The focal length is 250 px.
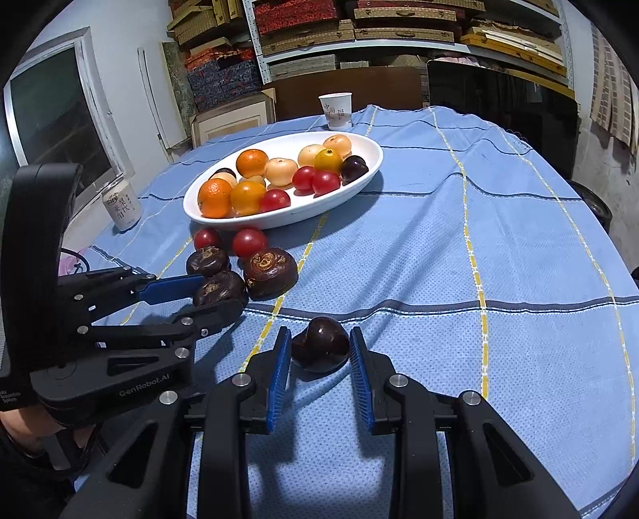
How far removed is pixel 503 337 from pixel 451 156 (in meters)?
0.30

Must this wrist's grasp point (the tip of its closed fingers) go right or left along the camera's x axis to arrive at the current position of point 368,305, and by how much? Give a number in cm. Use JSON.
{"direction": "right", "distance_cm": 3.0}

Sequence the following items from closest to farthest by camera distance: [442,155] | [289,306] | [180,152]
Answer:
[289,306] → [442,155] → [180,152]

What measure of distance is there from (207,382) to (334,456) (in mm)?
92

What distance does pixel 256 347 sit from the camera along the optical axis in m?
0.15

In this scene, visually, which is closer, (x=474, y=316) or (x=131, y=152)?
(x=474, y=316)

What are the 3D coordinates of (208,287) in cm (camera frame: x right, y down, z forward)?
(-8.5, 1.1, 17.1)

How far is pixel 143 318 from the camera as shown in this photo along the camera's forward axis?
0.19 metres

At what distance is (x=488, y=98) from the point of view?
1.76m

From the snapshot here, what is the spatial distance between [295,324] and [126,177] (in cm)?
157.5

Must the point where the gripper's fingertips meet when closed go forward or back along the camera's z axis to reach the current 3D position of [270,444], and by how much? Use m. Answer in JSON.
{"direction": "back", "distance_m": 0.023}

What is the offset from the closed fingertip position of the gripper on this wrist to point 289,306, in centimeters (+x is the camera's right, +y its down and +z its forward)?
(-2.3, -1.2, 4.4)

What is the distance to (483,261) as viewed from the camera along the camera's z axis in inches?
6.63

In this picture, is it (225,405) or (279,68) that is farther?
(279,68)

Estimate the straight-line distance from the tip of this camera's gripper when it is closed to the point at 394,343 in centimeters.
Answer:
4.5

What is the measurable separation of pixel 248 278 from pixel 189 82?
1910mm

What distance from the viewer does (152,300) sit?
148 mm

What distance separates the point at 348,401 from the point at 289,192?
9.14 inches

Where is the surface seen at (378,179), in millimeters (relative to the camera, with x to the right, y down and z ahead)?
(71, -115, 284)

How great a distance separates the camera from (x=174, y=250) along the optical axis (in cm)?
25.5

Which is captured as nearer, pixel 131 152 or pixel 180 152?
pixel 131 152

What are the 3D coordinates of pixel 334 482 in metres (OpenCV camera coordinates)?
(0.007, 0.103, 0.088)

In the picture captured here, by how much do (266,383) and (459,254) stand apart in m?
0.17

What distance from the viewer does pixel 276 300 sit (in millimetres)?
178

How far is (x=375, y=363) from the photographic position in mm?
92

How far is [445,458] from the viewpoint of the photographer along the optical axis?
0.288 feet

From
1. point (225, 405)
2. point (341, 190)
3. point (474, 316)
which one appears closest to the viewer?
point (225, 405)
